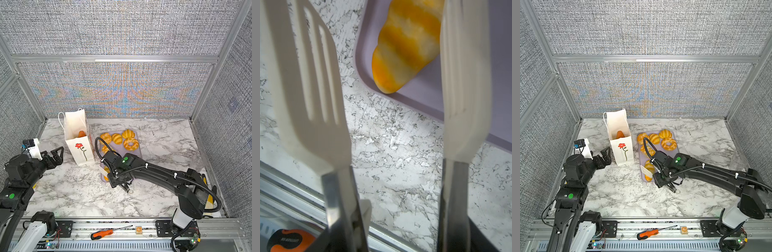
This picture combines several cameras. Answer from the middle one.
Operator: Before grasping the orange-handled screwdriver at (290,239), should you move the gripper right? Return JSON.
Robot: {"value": false}
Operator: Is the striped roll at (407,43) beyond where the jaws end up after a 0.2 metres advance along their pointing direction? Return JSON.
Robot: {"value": false}
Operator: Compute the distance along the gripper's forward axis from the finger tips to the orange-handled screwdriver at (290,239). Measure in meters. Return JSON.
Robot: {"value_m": 0.052}
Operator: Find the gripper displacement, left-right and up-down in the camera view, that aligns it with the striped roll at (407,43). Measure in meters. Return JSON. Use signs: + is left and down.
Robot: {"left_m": -0.002, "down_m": -0.090}
